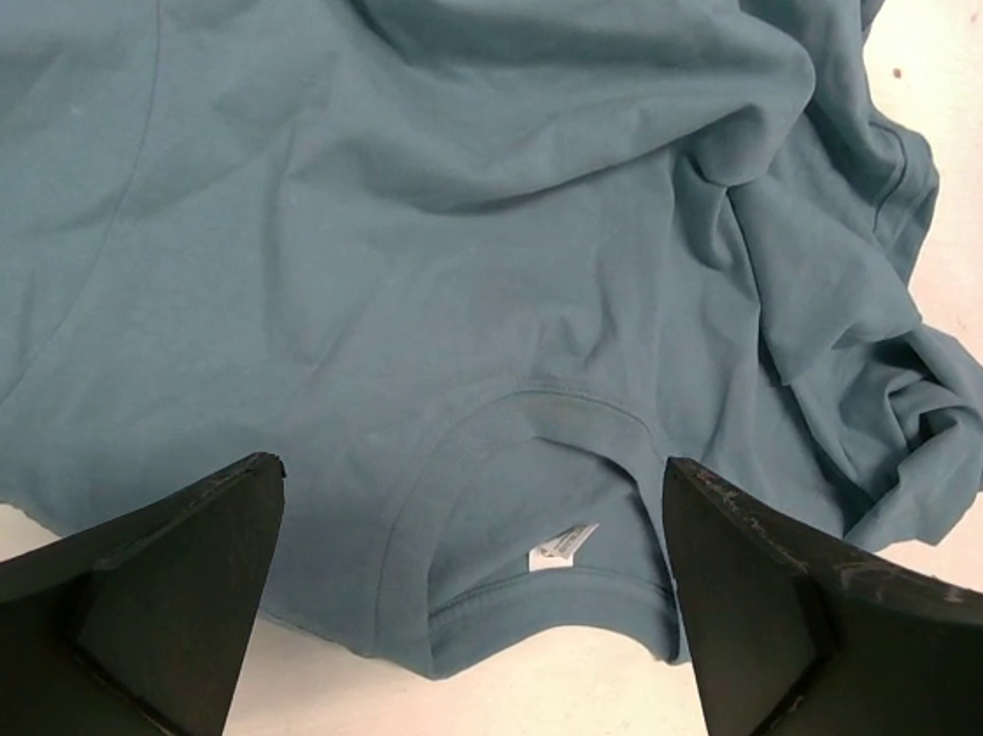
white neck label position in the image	[559, 545]
